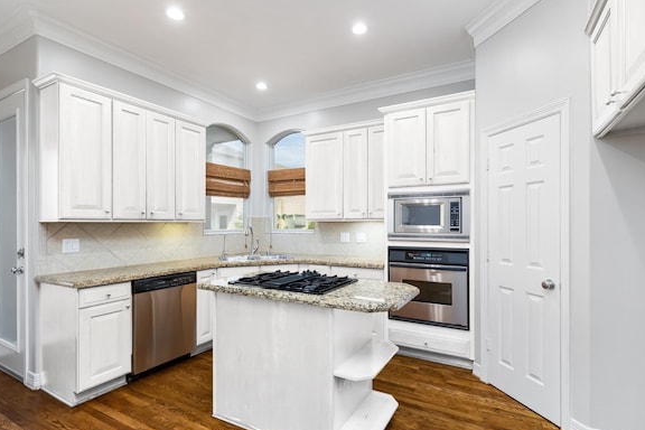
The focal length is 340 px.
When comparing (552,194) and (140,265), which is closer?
(552,194)

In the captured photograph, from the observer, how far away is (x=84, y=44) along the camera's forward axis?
3081mm

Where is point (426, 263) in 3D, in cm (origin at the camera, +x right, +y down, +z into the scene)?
(102, 48, 327)

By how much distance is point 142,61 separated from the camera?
3502 mm

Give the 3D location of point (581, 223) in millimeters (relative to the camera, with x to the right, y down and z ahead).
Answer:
(1633, 54, 2095)

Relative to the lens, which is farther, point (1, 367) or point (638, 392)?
point (1, 367)

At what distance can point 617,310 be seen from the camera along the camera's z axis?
1.96 metres

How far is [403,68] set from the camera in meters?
3.76

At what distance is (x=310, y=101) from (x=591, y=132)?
132 inches

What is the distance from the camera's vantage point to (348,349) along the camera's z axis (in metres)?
2.06

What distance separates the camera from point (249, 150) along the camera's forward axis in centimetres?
511

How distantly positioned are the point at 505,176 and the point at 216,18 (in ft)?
8.82

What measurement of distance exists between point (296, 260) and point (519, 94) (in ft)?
8.91

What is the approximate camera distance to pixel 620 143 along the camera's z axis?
6.43 ft

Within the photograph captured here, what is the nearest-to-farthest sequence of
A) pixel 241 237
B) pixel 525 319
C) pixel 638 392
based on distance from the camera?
pixel 638 392, pixel 525 319, pixel 241 237

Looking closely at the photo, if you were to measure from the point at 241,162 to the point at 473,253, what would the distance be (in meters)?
3.47

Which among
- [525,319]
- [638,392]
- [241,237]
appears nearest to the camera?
[638,392]

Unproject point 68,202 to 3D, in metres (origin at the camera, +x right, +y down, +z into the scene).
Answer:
(-2.00, -0.10, 2.68)

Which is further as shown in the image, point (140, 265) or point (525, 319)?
point (140, 265)

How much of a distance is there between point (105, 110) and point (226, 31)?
1.25m

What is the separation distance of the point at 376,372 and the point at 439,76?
10.6 ft

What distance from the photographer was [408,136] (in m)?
3.41

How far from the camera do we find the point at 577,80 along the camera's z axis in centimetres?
213
